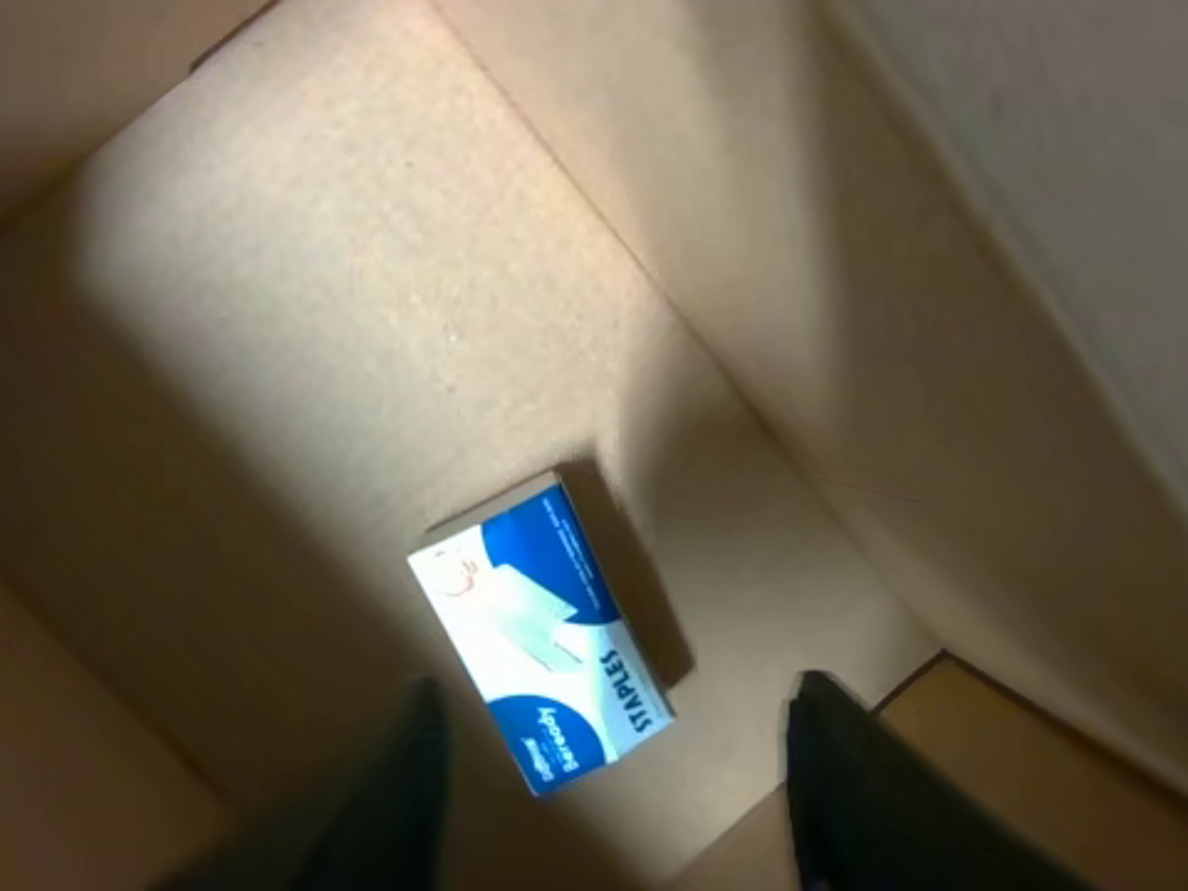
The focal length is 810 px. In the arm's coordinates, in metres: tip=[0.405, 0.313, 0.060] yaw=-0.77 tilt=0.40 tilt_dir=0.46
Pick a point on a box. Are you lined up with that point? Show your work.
Box: at (506, 565)
Going straight down, the gripper lands at: (573, 622)
Error right in the image ≈ -0.013 m
Error up in the image ≈ 0.010 m
Image right, in the arm's axes = (cos(yaw), sin(yaw)) = (cos(-0.77), sin(-0.77)) = (0.718, -0.696)
Image up, in the arm's axes = (-sin(yaw), cos(yaw)) = (0.696, 0.718)
Move = error right × image right + error up × image up = -0.013 × (0.718, -0.696) + 0.010 × (0.696, 0.718) = (-0.002, 0.016) m
Goal = tip + move = (0.405, 0.313) + (-0.002, 0.016) = (0.403, 0.329) m
Distance to move = √((-0.002)² + 0.016²) = 0.016 m
Lined up (within 0.02 m)? 0.016 < 0.02, so yes
